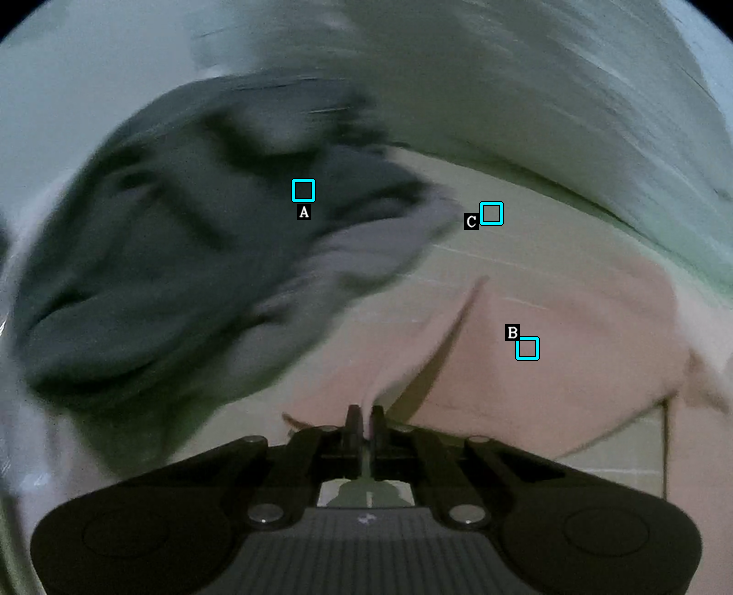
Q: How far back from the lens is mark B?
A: It's roughly 226 mm from the lens.
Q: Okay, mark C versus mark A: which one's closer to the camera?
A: Mark A, it seems.
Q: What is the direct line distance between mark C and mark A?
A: 206 mm or so.
